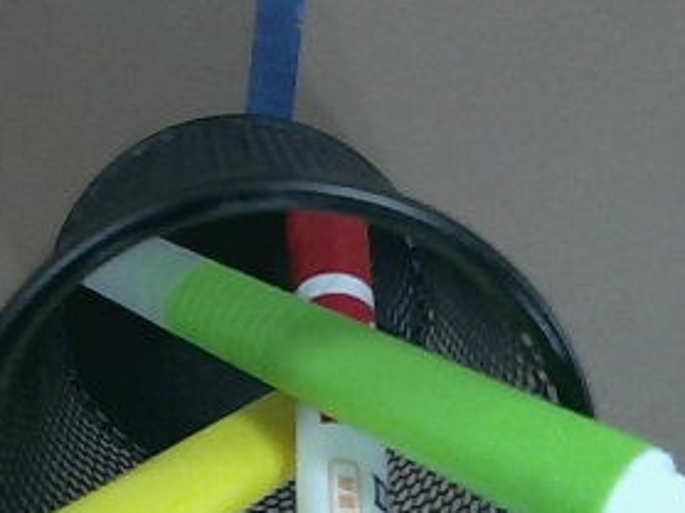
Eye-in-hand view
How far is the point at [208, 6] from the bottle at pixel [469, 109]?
I can't see the bottle here.
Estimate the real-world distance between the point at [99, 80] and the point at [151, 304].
2.7 in.
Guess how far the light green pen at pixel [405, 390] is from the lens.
5.9 in.
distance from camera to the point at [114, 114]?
9.2 in.
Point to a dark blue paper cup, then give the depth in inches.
I'd need a view that shows the dark blue paper cup, and this one doesn't.
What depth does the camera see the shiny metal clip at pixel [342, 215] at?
I can't answer that: there isn't a shiny metal clip in the photo.
